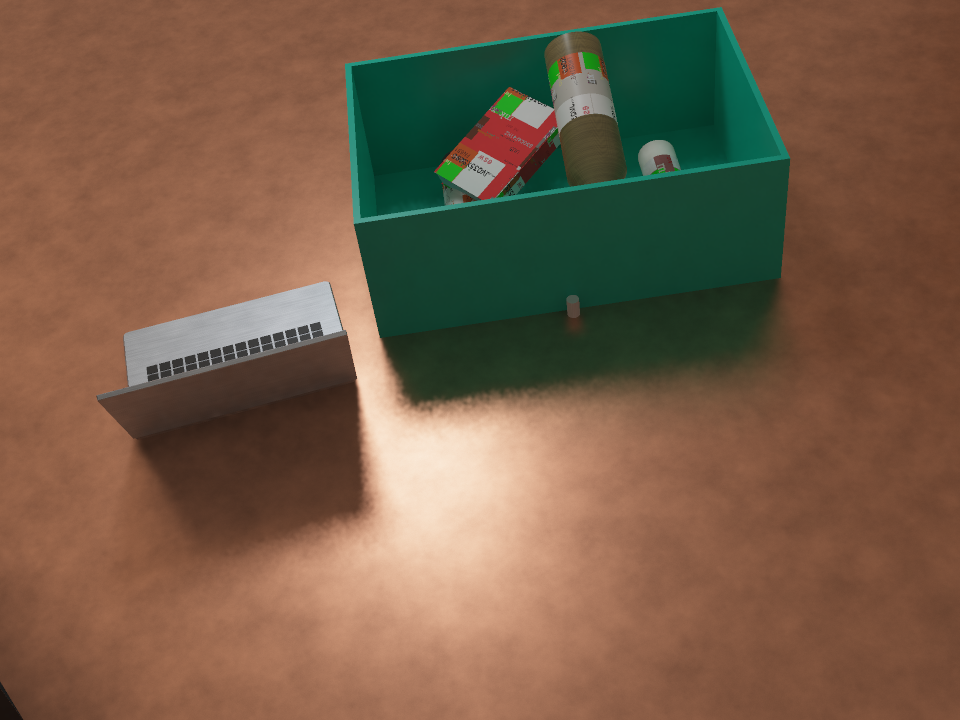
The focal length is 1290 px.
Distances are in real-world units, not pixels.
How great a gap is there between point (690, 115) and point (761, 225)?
0.398 m

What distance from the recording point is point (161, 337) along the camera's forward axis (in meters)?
1.952

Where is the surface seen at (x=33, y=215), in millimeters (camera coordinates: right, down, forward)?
(-765, -248, 2220)

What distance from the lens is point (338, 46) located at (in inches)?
98.11

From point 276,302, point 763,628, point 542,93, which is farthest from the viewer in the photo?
point 542,93

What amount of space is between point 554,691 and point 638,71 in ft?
3.478

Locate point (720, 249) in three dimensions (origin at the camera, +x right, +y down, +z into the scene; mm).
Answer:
(346, -159, 1863)

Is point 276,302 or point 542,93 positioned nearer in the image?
point 276,302

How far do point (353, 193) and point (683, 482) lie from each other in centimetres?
60.4

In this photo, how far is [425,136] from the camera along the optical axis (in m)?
2.143

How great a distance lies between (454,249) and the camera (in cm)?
181.2

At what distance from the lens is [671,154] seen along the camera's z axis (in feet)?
6.745

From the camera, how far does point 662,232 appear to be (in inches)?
72.01

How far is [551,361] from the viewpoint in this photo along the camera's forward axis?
1847 millimetres

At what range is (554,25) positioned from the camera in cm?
246.2

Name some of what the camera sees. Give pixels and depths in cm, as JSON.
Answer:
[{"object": "book", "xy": [502, 148], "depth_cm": 199.5}, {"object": "cap", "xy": [573, 306], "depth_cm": 188.7}]

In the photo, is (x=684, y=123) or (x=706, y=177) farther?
(x=684, y=123)

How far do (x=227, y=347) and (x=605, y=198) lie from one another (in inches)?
23.64
